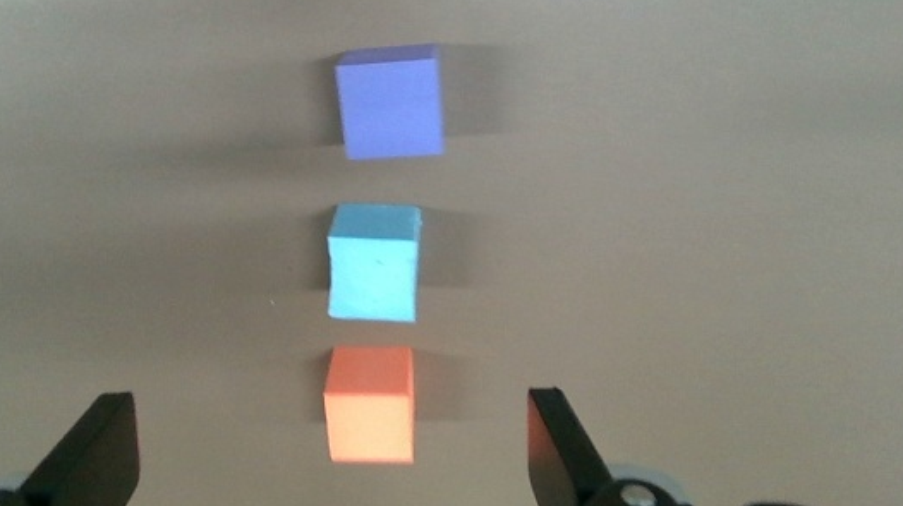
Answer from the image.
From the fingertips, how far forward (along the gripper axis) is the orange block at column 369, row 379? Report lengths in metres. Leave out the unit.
0.317
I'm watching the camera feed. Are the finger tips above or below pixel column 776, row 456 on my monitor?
above
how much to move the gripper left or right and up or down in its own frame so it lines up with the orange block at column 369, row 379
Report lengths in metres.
0.009 to the right, 0.143 down
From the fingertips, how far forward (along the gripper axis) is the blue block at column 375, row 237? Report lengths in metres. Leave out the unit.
0.279
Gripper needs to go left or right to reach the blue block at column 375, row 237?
right
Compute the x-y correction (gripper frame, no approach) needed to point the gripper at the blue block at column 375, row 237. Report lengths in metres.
0.012 to the right, 0.025 down
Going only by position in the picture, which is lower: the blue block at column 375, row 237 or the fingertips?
the fingertips
